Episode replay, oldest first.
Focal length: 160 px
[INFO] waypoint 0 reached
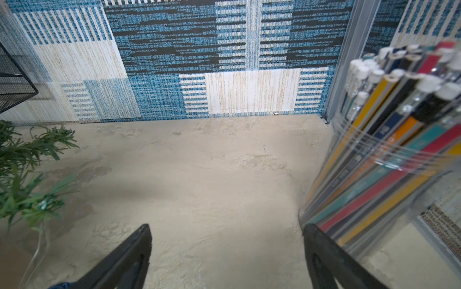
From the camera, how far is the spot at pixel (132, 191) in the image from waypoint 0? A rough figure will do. That's 28 centimetres.
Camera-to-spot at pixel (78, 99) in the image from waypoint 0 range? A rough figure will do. Somewhere near 48 centimetres.
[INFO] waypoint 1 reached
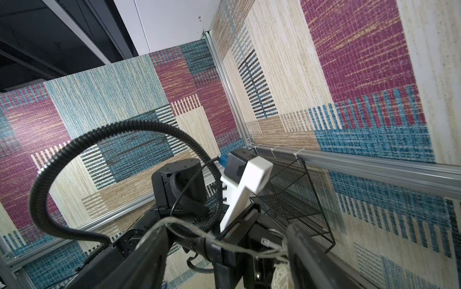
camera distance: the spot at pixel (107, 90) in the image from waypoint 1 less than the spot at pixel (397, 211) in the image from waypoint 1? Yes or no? no
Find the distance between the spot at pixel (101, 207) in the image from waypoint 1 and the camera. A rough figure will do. Around 68 centimetres.
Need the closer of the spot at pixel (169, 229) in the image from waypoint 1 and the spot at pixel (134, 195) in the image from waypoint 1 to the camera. I'd say the spot at pixel (169, 229) in the image from waypoint 1.
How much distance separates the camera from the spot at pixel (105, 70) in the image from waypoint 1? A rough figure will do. 66 centimetres or so.
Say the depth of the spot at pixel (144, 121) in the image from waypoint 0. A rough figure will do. 47 centimetres.
